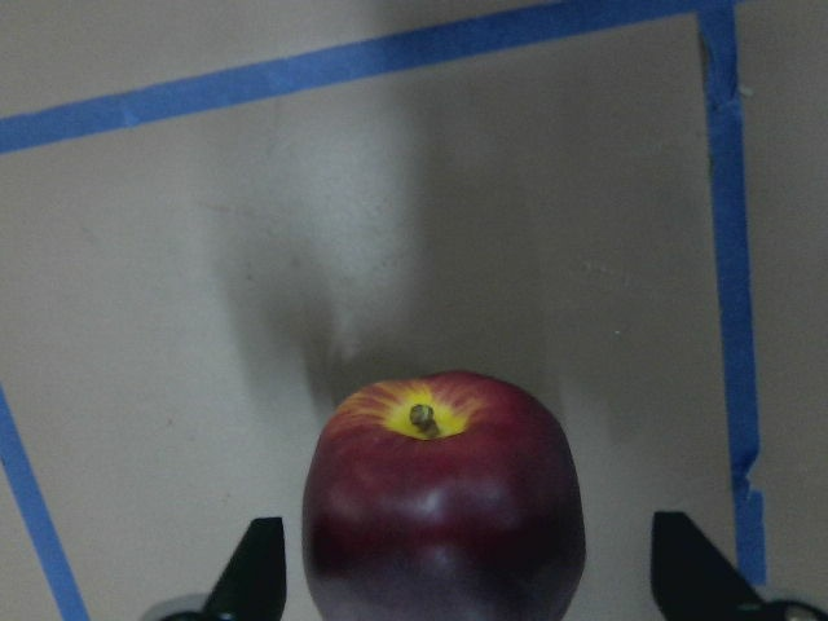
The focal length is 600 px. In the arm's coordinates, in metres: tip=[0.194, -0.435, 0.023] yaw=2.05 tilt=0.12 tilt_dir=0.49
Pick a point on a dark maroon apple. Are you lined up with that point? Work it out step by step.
Dark maroon apple: at (444, 516)
Spot straight below the gripper: (464, 528)
Gap right in the picture ≈ -0.006 m
Gap up in the picture ≈ 0.018 m
Picture right, in the arm's axes = (cos(yaw), sin(yaw)) = (cos(2.05), sin(2.05)) = (-0.461, 0.887)
Picture up, in the arm's axes = (-sin(yaw), cos(yaw)) = (-0.887, -0.461)
Move = gap right × picture right + gap up × picture up = -0.006 × (-0.461, 0.887) + 0.018 × (-0.887, -0.461) = (-0.013, -0.014) m
Goal = tip + move = (0.194, -0.435) + (-0.013, -0.014) = (0.181, -0.449) m
Distance to move = √((-0.013)² + (-0.014)²) = 0.019 m
Lined up (within 0.02 m)? 0.019 < 0.02, so yes
